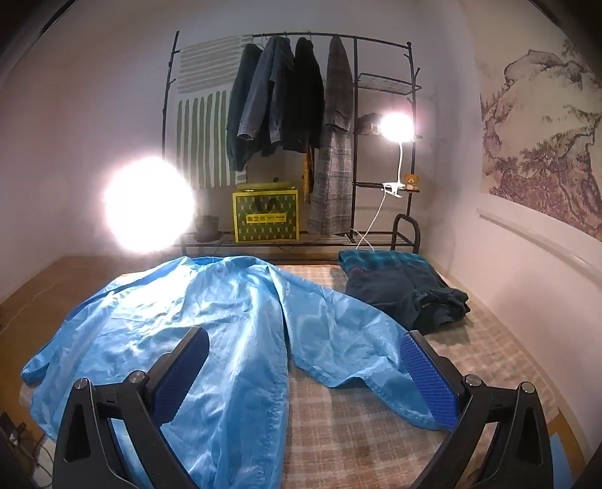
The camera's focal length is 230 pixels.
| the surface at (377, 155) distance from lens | 1.226 m. |
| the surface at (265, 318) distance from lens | 0.442 m. |
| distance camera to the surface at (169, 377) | 0.065 m. |
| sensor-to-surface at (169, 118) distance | 0.940 m. |
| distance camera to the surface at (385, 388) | 0.265 m. |
